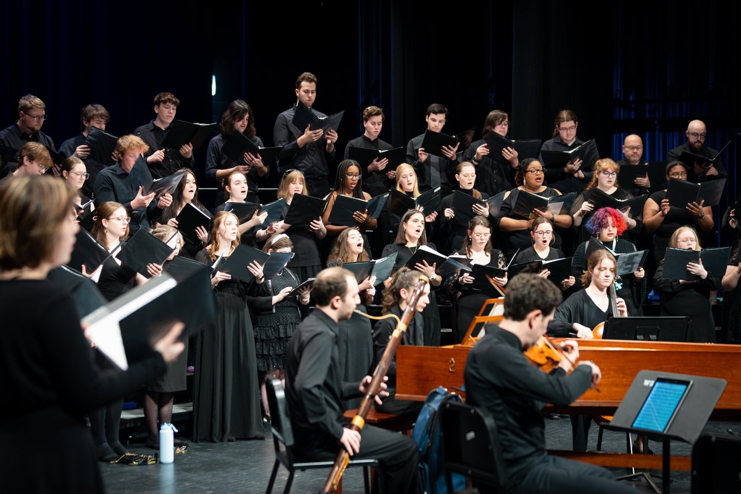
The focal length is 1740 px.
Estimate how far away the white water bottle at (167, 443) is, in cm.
1083.3
